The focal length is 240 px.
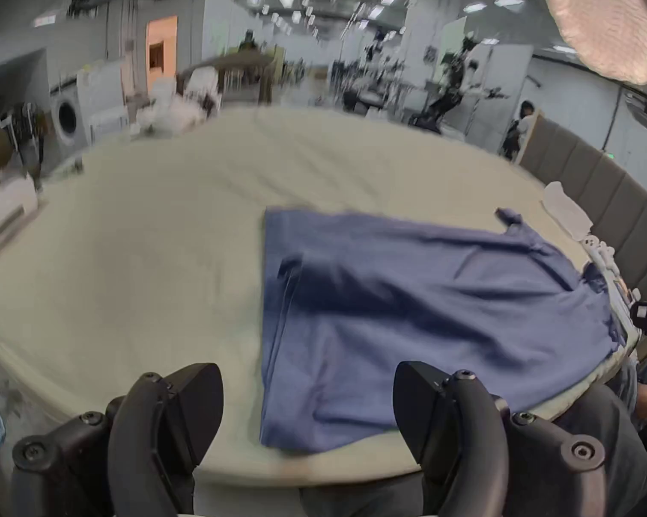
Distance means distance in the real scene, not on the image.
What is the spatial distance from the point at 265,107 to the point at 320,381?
1.041 m

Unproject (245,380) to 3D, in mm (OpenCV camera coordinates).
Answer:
(-57, 92, 160)

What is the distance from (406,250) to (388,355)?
14.5cm

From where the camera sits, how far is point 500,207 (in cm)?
49.8

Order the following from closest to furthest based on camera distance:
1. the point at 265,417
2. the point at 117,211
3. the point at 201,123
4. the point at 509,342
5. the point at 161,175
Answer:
the point at 265,417 < the point at 509,342 < the point at 117,211 < the point at 161,175 < the point at 201,123

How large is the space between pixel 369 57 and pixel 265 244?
4.292 meters

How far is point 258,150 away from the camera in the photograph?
0.469 meters

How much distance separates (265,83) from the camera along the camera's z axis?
1.078 meters

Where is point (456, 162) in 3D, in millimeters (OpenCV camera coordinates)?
(442, -313, 685)

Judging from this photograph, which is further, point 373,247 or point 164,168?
point 164,168

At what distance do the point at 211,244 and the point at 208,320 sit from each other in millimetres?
99

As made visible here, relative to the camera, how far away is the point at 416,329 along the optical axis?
0.218 metres

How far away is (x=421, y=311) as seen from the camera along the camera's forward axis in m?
0.220

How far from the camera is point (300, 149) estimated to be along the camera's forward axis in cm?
50.1

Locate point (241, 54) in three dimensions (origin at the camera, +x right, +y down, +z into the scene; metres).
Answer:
(-0.568, -1.479, 1.269)

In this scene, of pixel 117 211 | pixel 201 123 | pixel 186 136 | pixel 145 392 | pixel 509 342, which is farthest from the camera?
pixel 201 123

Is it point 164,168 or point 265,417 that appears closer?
point 265,417

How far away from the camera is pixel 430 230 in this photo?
324 mm

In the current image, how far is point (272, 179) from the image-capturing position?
382 mm

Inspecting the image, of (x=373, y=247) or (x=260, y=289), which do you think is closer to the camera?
(x=260, y=289)

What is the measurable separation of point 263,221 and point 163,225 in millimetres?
135

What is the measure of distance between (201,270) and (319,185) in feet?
0.777

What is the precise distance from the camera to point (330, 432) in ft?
0.470
